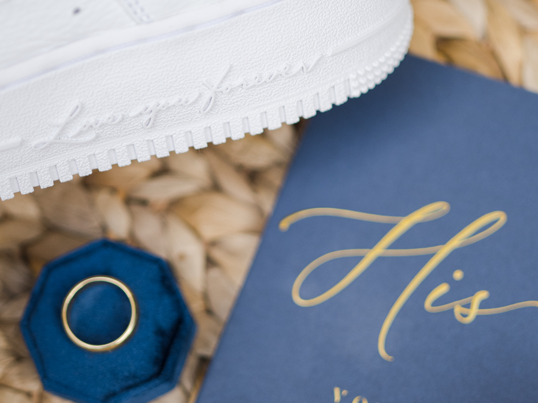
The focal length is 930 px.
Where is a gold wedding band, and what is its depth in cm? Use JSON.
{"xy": [105, 343], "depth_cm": 24.7}
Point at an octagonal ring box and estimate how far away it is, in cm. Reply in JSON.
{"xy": [108, 323], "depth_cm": 25.1}
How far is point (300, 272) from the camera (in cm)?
27.0
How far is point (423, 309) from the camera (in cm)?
26.4
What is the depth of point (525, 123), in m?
0.28
